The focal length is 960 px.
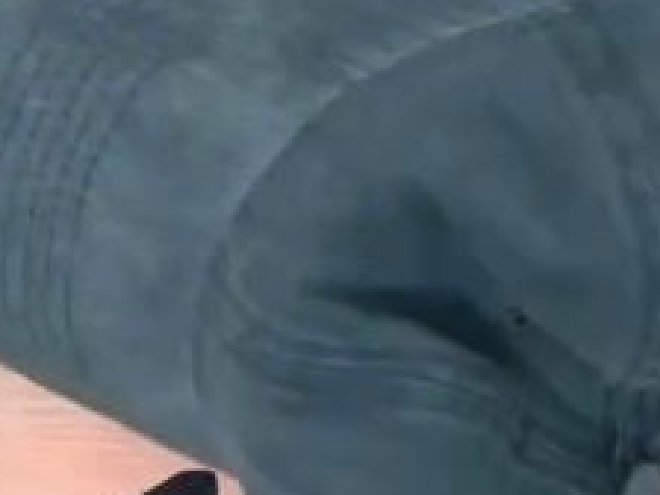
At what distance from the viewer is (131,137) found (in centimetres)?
19.7

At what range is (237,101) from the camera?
0.623 feet

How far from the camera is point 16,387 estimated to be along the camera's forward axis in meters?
0.28

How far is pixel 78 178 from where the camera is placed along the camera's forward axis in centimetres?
20.2

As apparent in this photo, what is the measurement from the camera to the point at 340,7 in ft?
0.62

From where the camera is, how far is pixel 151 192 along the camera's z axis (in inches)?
7.66

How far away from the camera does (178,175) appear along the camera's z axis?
19.2cm
